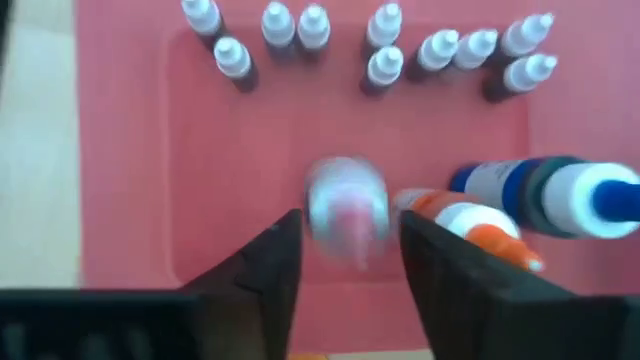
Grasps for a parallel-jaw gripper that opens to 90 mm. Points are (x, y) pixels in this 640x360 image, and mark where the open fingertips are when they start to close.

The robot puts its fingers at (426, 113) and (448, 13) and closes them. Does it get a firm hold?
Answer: Yes

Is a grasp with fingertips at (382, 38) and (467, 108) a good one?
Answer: No

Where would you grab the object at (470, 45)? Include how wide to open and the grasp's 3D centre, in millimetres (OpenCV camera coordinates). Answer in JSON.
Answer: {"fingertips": [[420, 9], [456, 119]], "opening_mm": 68, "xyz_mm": [71, -68, 190]}

